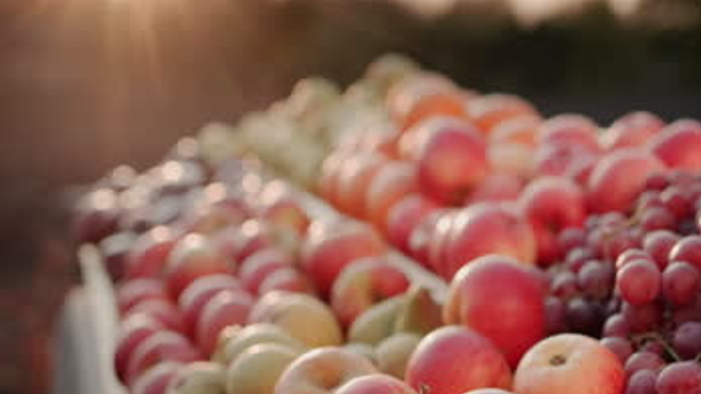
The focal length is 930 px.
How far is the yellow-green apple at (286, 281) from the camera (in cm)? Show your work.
Edge pixels: (259, 286), (311, 284)
Real size ~ 14.4 cm
Size in pixels = sqrt((311 - 259)**2 + (286 - 284)**2) = 52 px
Distance = focal length * real size / size in pixels = 930 * 14.4 / 52 = 257.5 cm
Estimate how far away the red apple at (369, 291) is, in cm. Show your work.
Edge pixels: (332, 309), (401, 267)
Real size ~ 20.1 cm
Size in pixels = sqrt((401 - 332)**2 + (309 - 267)**2) = 81 px
Distance = focal length * real size / size in pixels = 930 * 20.1 / 81 = 230.8 cm
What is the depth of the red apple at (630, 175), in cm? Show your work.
Edge pixels: (647, 148), (590, 209)
Real size ~ 20.0 cm
Size in pixels = sqrt((647 - 590)**2 + (209 - 148)**2) = 83 px
Distance = focal length * real size / size in pixels = 930 * 20.0 / 83 = 224.1 cm
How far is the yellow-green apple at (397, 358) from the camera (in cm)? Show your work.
Edge pixels: (408, 332), (389, 374)
Real size ~ 9.4 cm
Size in pixels = sqrt((408 - 389)**2 + (374 - 332)**2) = 46 px
Distance = focal length * real size / size in pixels = 930 * 9.4 / 46 = 190.0 cm
